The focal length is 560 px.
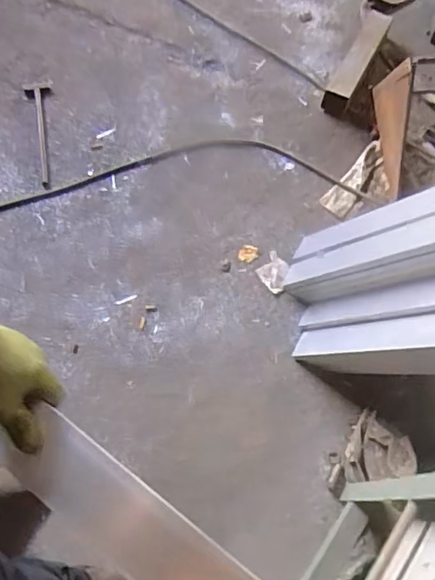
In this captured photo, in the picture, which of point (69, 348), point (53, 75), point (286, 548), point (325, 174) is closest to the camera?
point (286, 548)

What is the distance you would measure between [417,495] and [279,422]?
497 millimetres

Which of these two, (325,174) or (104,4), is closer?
(325,174)

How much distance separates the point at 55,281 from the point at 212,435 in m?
0.567

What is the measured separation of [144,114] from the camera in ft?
5.252

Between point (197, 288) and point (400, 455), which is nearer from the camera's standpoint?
point (400, 455)

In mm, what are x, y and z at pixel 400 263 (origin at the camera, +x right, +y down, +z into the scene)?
(359, -52, 1100)

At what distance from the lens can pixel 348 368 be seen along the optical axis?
126.6 cm

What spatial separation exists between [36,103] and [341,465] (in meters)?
1.303

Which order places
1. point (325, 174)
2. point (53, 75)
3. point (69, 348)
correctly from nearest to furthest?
point (69, 348)
point (325, 174)
point (53, 75)

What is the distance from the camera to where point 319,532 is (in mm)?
1258

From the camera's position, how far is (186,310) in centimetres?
143.6

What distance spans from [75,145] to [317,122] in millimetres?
693

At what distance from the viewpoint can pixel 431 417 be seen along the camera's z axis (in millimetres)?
1273

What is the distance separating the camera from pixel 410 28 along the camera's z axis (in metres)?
1.643

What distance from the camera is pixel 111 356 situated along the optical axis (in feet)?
4.525

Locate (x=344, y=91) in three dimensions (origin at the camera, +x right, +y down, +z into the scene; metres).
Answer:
(0.346, -0.540, 1.522)

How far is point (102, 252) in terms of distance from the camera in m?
1.476

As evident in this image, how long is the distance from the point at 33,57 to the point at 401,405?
147.5cm

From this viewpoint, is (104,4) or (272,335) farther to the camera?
(104,4)

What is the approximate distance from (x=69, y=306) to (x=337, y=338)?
26.52 inches

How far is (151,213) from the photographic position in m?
1.498

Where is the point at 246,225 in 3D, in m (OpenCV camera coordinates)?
(0.077, -0.171, 1.489)
